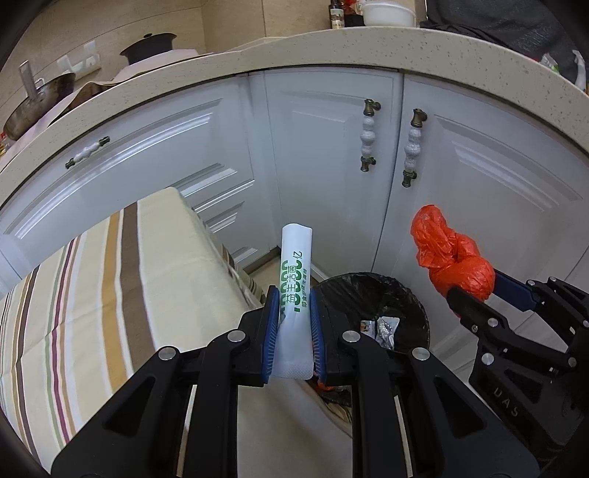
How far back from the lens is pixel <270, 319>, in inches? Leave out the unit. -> 3.6
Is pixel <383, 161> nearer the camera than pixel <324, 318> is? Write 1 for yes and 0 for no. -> 0
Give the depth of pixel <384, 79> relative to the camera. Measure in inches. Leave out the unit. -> 9.6
